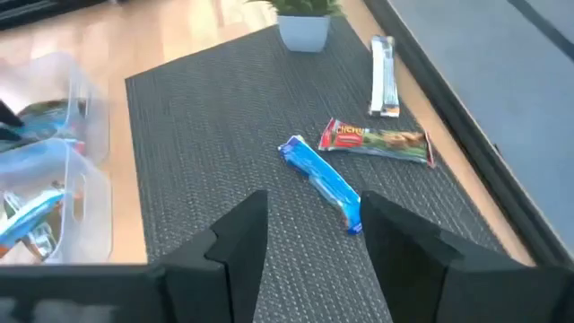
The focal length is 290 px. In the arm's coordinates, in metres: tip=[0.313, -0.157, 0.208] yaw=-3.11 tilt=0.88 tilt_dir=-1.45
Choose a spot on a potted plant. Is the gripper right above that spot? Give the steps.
Potted plant: pixel (303, 14)
Going straight down, the gripper lands at: (320, 284)
Error right in the image ≈ -0.003 m
Error up in the image ≈ 0.313 m
Image right, in the arm's axes = (cos(yaw), sin(yaw)) = (cos(-3.11), sin(-3.11)) = (-1.000, -0.032)
Image up, in the arm's axes = (-sin(yaw), cos(yaw)) = (0.032, -1.000)
Move = error right · image right + error up · image up = -0.003 · (-1.000, -0.032) + 0.313 · (0.032, -1.000) = (0.013, -0.313) m
Goal = tip + move = (0.313, -0.157) + (0.013, -0.313) = (0.326, -0.470) m
Length of the move = √(0.013² + (-0.313)²) = 0.313 m
Lined up (within 0.02 m)? 0.313 ≥ 0.02, so no
